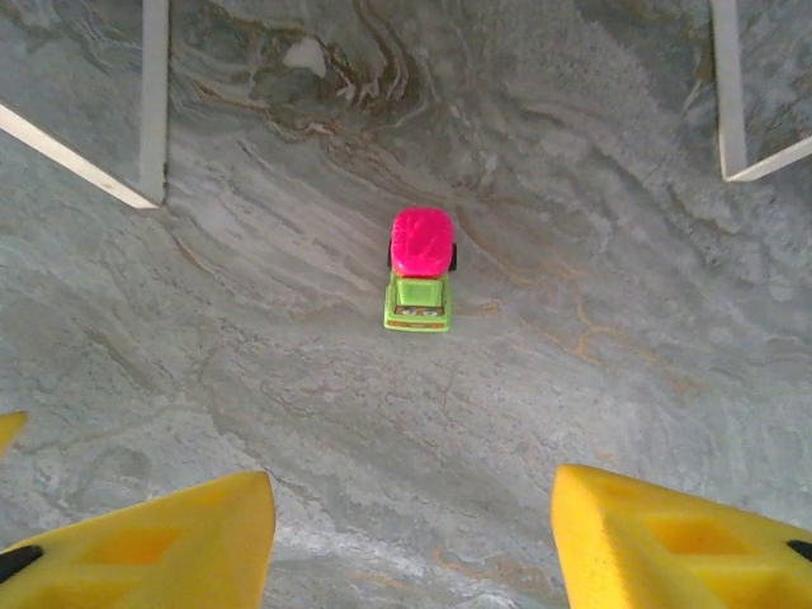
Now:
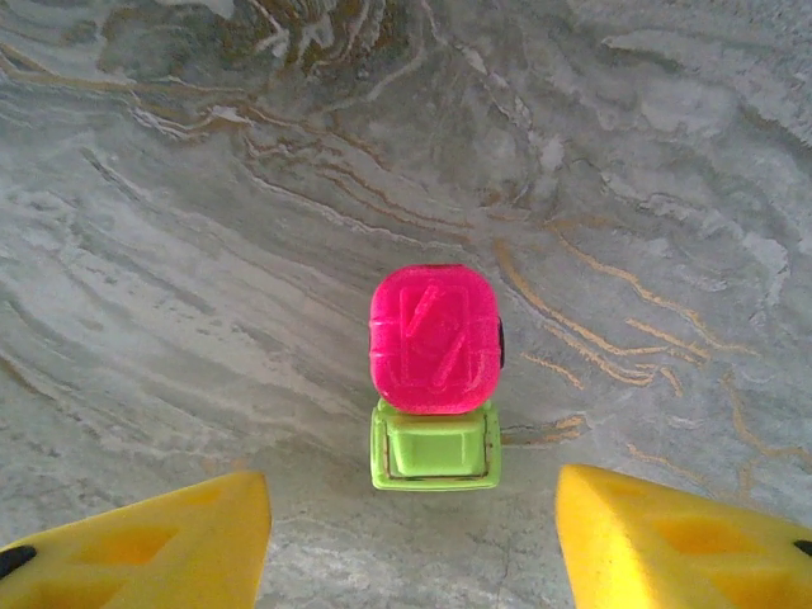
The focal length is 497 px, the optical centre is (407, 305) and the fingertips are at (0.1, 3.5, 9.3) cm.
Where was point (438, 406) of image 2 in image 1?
[421, 270]
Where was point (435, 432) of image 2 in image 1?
[419, 283]
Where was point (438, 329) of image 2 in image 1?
[424, 234]
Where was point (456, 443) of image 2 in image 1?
[428, 289]
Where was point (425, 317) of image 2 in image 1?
[418, 228]
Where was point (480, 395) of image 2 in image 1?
[442, 267]
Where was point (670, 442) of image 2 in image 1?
[544, 320]
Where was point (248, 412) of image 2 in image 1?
[317, 288]
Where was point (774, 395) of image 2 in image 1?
[600, 299]
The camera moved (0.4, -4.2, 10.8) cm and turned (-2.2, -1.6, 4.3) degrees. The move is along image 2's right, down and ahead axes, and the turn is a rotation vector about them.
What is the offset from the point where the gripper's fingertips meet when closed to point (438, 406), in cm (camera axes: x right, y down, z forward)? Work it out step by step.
Match in image 1: (421, 270)
Lens distortion: small
Corrected for the turn = (421, 270) rotated by (2.2, 1.6, -4.3) degrees = (432, 249)
Shift in y = 249 - 406 = -157 px
Pixels from centre = 249 - 305 = -56 px
Depth = (focal length · move down - pixels from centre · move ahead) / shift = (497 · (-4.2) - (-56) · 10.8) / (-157) = (-2087.4 - (-604.8)) / (-157) = -1482.6 / (-157) = 9.4 cm
Right of the camera = (x - centre x) · depth / focal length = (438 - 407) · 9.4 / 497 = 0.6 cm
Down from the camera = (y - centre y) · depth / focal length = (406 - 305) · 9.4 / 497 = 1.9 cm
From the fingertips = (right, down, depth) - fingertips = (0.6, 1.9, 9.4) - (0.1, 3.5, 9.3) = (0.5, -1.6, 0.1) cm
Between the fingers? maybe
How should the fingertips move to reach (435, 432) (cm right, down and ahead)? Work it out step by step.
Match in image 1: (419, 283)
Lens distortion: small
Corrected for the turn = (419, 283) rotated by (2.2, 1.6, -4.3) degrees = (431, 262)
Shift in y = 262 - 432 = -170 px
Pixels from centre = 262 - 305 = -43 px
Depth = (focal length · move down - pixels from centre · move ahead) / shift = (497 · (-4.2) - (-43) · 10.8) / (-170) = (-2087.4 - (-464.4)) / (-170) = -1623 / (-170) = 9.5 cm
Right of the camera = (x - centre x) · depth / focal length = (435 - 407) · 9.5 / 497 = 0.5 cm
Down from the camera = (y - centre y) · depth / focal length = (432 - 305) · 9.5 / 497 = 2.4 cm
From the fingertips = (right, down, depth) - fingertips = (0.5, 2.4, 9.5) - (0.1, 3.5, 9.3) = (0.4, -1.1, 0.2) cm
Between the fingers? maybe
